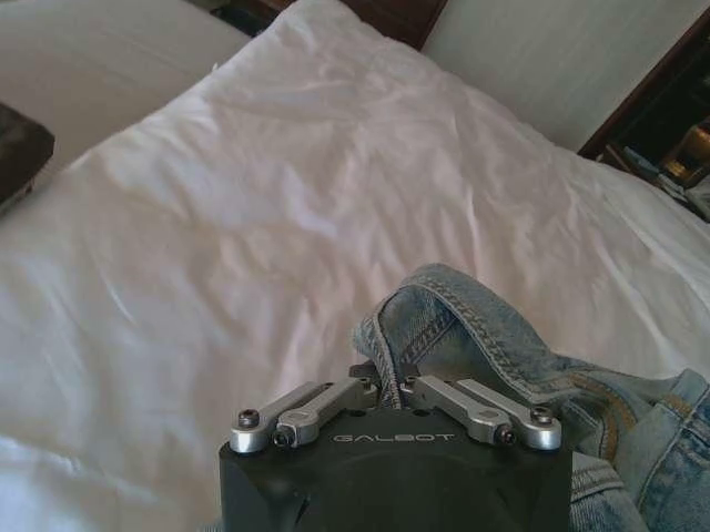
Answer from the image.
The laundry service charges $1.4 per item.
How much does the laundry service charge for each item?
$1.4
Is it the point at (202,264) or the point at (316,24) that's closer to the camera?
The nearer to the camera, of the point at (202,264) and the point at (316,24), is the point at (202,264).
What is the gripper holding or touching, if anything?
A piece of blue denim
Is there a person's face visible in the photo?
No, there is no face visible in the photo.
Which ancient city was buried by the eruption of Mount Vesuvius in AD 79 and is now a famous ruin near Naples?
Pompeii
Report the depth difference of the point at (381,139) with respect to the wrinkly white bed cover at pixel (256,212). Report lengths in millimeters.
Subtracting the depth of the wrinkly white bed cover at pixel (256,212) from that of the point at (381,139) gives 286 millimetres.
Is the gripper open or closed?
The gripper is mostly closed, with its fingertips pinched together.
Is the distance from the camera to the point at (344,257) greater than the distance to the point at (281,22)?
no
